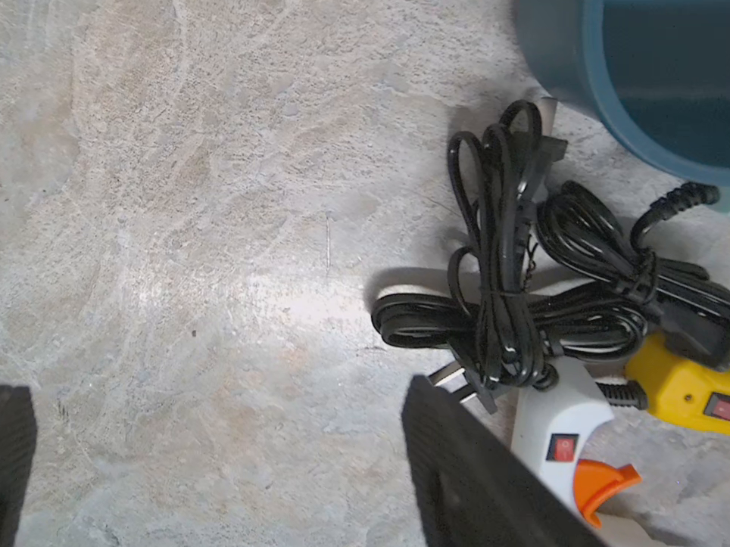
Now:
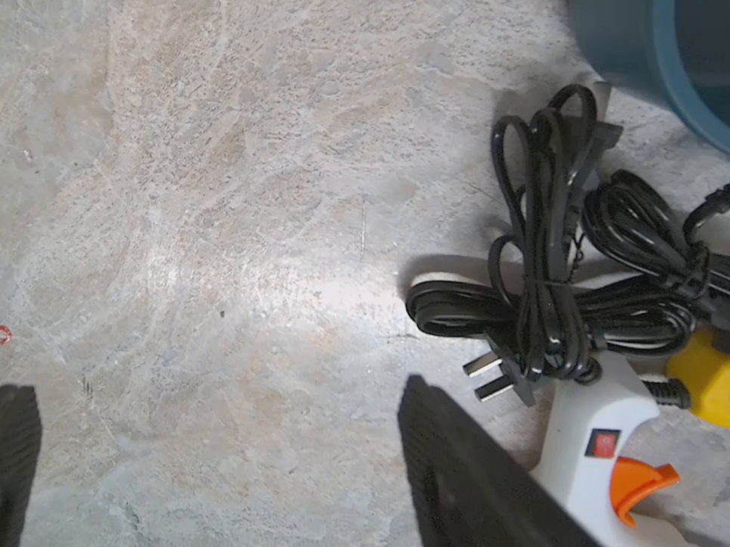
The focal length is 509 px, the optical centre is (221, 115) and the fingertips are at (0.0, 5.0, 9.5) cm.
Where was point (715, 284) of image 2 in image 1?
[662, 288]
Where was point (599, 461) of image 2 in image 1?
[560, 465]
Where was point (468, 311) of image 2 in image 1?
[431, 322]
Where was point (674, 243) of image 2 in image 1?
[621, 250]
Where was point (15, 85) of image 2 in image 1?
out of view
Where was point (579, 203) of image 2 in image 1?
[530, 214]
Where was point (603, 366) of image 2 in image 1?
[559, 372]
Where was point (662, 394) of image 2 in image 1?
[621, 396]
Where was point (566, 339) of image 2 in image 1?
[520, 347]
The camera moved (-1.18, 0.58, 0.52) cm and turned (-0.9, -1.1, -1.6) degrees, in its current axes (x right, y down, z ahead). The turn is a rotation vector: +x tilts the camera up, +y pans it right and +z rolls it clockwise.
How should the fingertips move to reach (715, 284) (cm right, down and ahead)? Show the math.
Same point in image 1: (662, 288)
Lens distortion: small
With the camera's turn undone = (662, 288) rotated by (0.9, 1.1, 1.6) degrees = (672, 294)
Disparity in x = 672 - 715 = -43 px
Pixels from centre = 672 - 221 = 451 px
Depth = (focal length · move right - pixels from centre · move ahead) / disparity = (509 · (-1.18) - 451 · 0.52) / (-43) = (-600.62 - 234.52) / (-43) = -835.14 / (-43) = 19.4 cm
Right of the camera ≈ 19.0 cm
Down from the camera ≈ 6.0 cm
From the fingertips = (right, down, depth) - fingertips = (19.0, 6.0, 19.4) - (0.0, 5.0, 9.5) = (19.0, 1.0, 9.9) cm
Between the fingers? no
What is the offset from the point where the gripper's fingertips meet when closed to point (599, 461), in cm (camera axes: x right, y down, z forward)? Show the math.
Same point in image 1: (560, 465)
Lens distortion: small
With the camera's turn undone = (560, 465) rotated by (0.9, 1.1, 1.6) degrees = (561, 467)
Disparity in x = 561 - 599 = -38 px
Pixels from centre = 561 - 221 = 340 px
Depth = (focal length · move right - pixels from centre · move ahead) / disparity = (509 · (-1.18) - 340 · 0.52) / (-38) = (-600.62 - 176.8) / (-38) = -777.42 / (-38) = 20.5 cm
Right of the camera ≈ 15.3 cm
Down from the camera ≈ 13.0 cm
From the fingertips = (right, down, depth) - fingertips = (15.3, 13.0, 20.5) - (0.0, 5.0, 9.5) = (15.3, 8.0, 11.0) cm
Between the fingers? no
